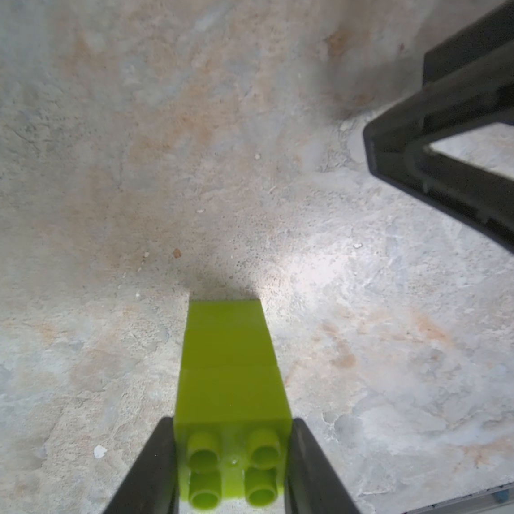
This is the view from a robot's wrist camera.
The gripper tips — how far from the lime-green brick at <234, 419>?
0.020 metres
